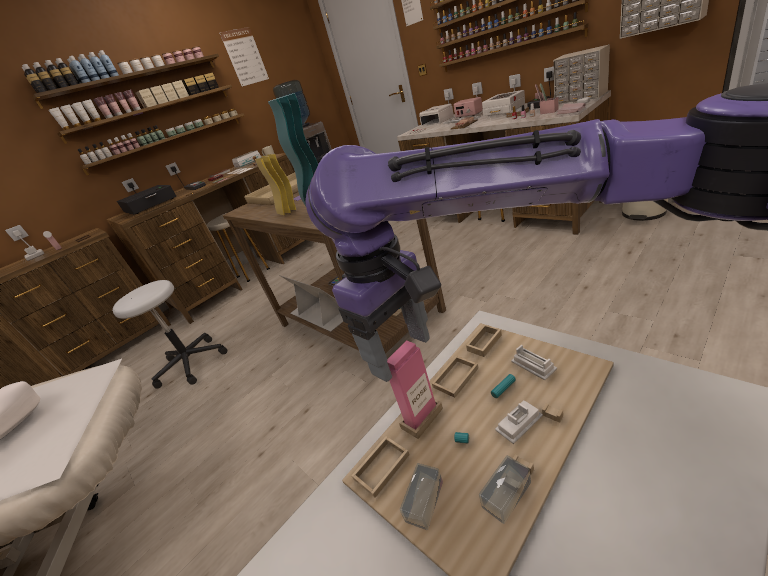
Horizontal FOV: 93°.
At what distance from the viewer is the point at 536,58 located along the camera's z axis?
256.7cm

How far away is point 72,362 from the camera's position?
2553 mm

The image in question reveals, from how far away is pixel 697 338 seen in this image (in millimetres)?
1531

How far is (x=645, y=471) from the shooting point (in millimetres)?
410

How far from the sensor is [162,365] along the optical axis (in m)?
2.48

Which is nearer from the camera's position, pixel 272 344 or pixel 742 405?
pixel 742 405

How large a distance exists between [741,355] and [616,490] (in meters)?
1.51

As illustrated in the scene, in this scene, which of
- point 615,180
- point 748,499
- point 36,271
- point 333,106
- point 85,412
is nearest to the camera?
point 615,180

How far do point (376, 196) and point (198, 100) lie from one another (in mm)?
3535

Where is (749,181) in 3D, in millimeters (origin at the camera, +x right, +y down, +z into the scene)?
(268, -78, 269)

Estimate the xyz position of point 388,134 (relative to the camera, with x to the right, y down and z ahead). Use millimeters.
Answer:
(47, -1614, 3846)

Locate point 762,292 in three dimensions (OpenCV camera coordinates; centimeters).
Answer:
(169.8, 2.0, 164.1)

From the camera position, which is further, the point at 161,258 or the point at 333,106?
the point at 333,106

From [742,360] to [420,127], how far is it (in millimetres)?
2580

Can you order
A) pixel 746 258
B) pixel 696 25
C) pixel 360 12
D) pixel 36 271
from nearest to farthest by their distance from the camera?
1. pixel 746 258
2. pixel 696 25
3. pixel 36 271
4. pixel 360 12

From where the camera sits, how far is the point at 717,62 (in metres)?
2.00

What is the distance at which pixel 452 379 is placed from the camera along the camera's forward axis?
0.58 meters

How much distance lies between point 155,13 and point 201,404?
2939mm

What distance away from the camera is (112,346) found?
2708 mm

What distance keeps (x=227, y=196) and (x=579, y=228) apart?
9.663 ft

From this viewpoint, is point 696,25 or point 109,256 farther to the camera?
point 109,256

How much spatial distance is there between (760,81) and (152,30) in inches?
207.62

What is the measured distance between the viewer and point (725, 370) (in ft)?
4.53
